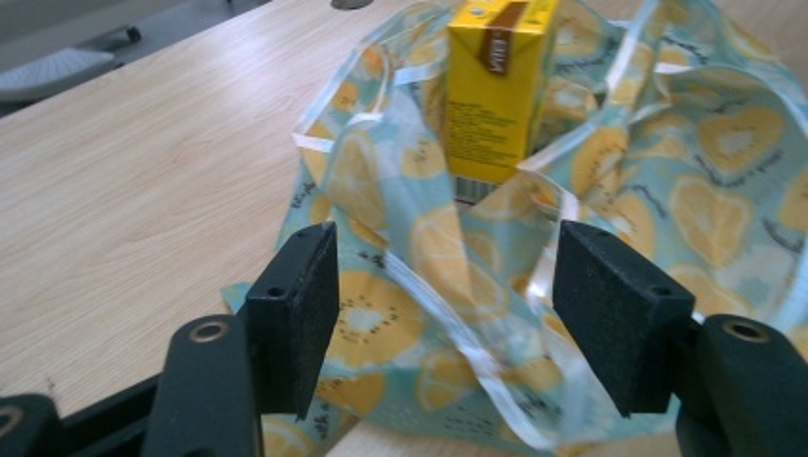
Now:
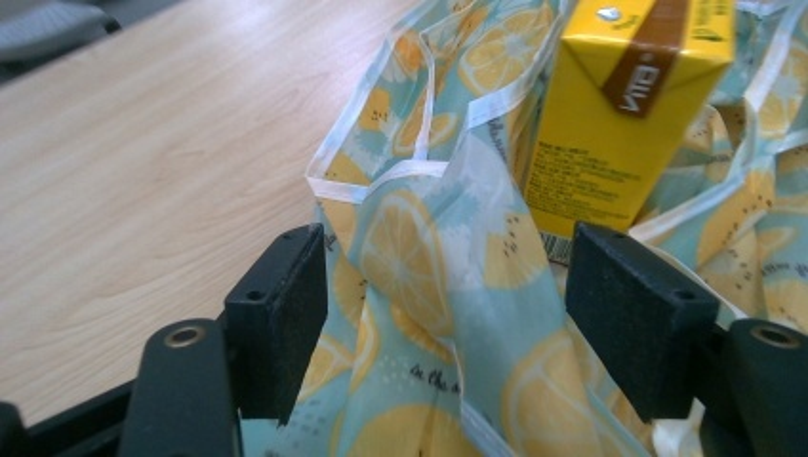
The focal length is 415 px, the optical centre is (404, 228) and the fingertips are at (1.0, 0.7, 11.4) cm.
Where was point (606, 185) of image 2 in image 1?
[497, 130]
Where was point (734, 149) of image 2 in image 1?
[599, 114]
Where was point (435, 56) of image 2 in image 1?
[392, 61]
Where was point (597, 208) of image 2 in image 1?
[496, 150]
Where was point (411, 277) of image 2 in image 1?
[358, 186]
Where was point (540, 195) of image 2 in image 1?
[457, 144]
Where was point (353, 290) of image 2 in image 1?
[323, 212]
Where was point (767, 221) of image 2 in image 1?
[624, 164]
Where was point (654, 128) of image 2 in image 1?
[514, 83]
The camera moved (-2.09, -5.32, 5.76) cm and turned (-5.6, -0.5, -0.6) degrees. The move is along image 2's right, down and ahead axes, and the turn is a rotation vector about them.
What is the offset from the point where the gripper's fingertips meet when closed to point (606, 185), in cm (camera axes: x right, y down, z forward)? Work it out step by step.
In image 1: (497, 130)
Lens distortion: small
Corrected for the turn = (497, 130) rotated by (5.6, 0.5, 0.6) degrees = (505, 87)
Disparity in x = 505 - 606 = -101 px
Pixels from centre = 505 - 404 = 101 px
Depth = (focal length * move right - pixels from centre * move ahead) / disparity = (415 * (-2.09) - 101 * 5.76) / (-101) = (-867.35 - 581.76) / (-101) = -1449.11 / (-101) = 14.3 cm
Right of the camera = (x - centre x) * depth / focal length = (606 - 404) * 14.3 / 415 = 7.0 cm
Down from the camera = (y - centre y) * depth / focal length = (185 - 228) * 14.3 / 415 = -1.5 cm
Offset = (right, down, depth) - fingertips = (7.0, -1.5, 14.3) - (1.0, 0.7, 11.4) = (6.0, -2.2, 2.9) cm
If I closed now, would that point be between the fingertips? no
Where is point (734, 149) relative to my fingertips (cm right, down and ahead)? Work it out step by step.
In image 1: (599, 114)
Lens distortion: small
Corrected for the turn = (599, 114) rotated by (5.6, 0.5, 0.6) degrees = (611, 71)
Disparity in x = 611 - 734 = -123 px
Pixels from centre = 611 - 404 = 207 px
Depth = (focal length * move right - pixels from centre * move ahead) / disparity = (415 * (-2.09) - 207 * 5.76) / (-123) = (-867.35 - 1192.32) / (-123) = -2059.67 / (-123) = 16.7 cm
Right of the camera = (x - centre x) * depth / focal length = (734 - 404) * 16.7 / 415 = 13.3 cm
Down from the camera = (y - centre y) * depth / focal length = (149 - 228) * 16.7 / 415 = -3.2 cm
Offset = (right, down, depth) - fingertips = (13.3, -3.2, 16.7) - (1.0, 0.7, 11.4) = (12.3, -3.9, 5.3) cm
If I closed now, would that point be between the fingertips? no
